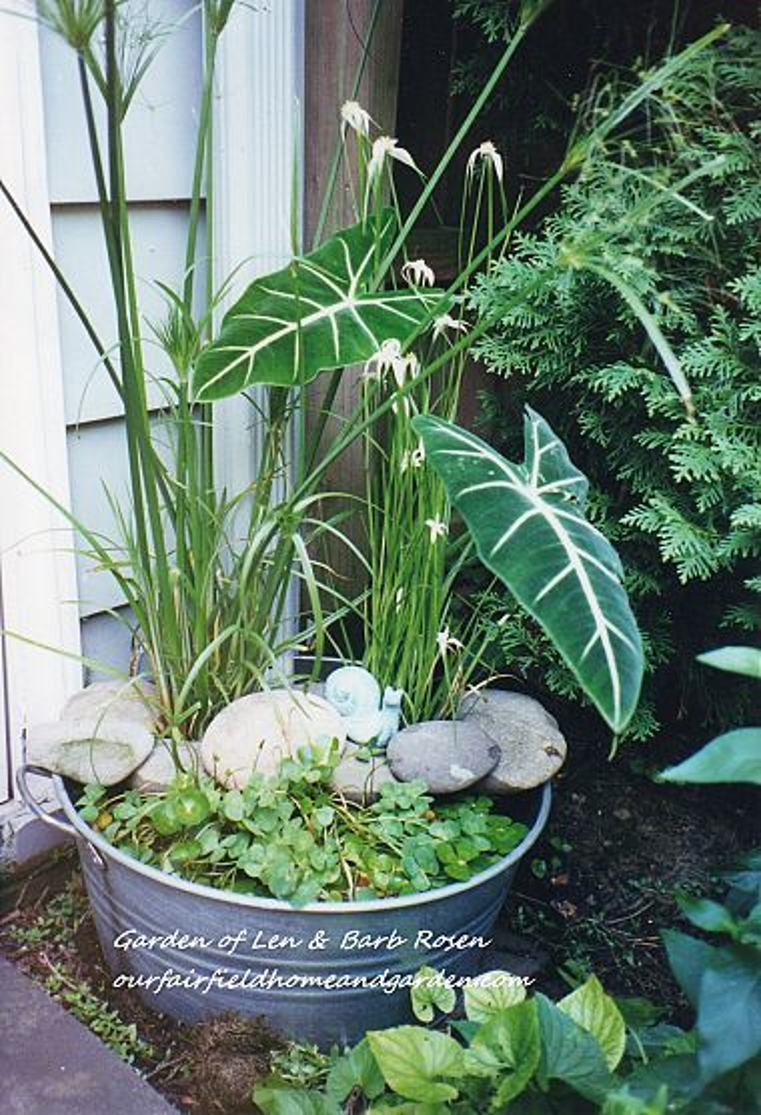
Depth estimate for the broad green leaf in foreground at [545, 553], please. [m]
About 1.72 m.

I want to know how far the flat stone at [265, 733] is from the camera. [m]
It's roughly 2.06 m from the lens.

So which is further, the galvanized metal tub or the surface at [655, 815]?
The surface at [655, 815] is farther.

depth from camera for the tub handle
[m]
Maybe 2.06 m.

Distance of the flat stone at [265, 733] relative to the broad green leaf in foreground at [545, 553]? [m]
roughly 0.50 m

How far is the surface at [543, 123] from where the picture was taken? [m]
It's about 2.43 m away.

Give the depth of the garden ornament at [363, 705] relative to the camera. [m]
About 2.17 m.

how about the surface at [603, 47], is it farther than 4 m from the camera
Yes or no?
No

